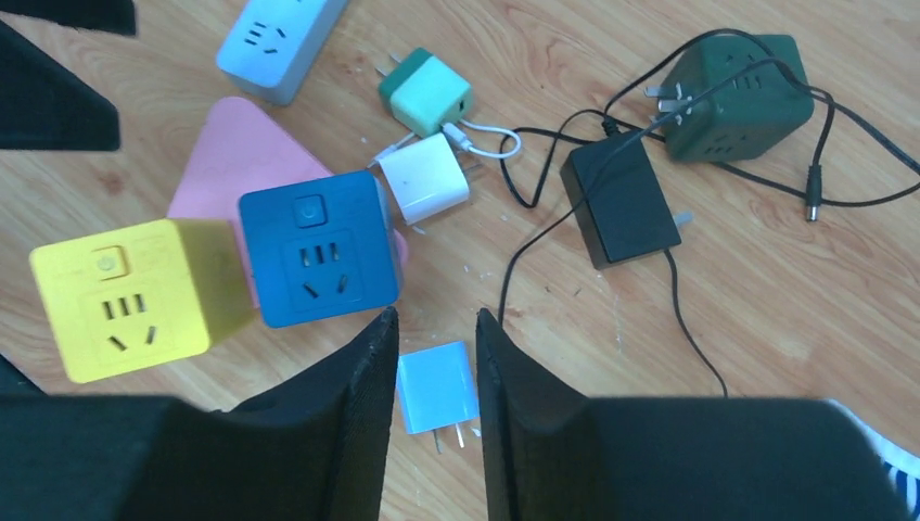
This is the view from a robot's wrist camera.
width of the green charger at 426,92 (centimetres)	4.8
the plug at 142,284 depth (centimetres)	19.1
range to the green charger at 426,92 (centimetres)	28.0
the pink adapter depth estimate (centimetres)	25.5
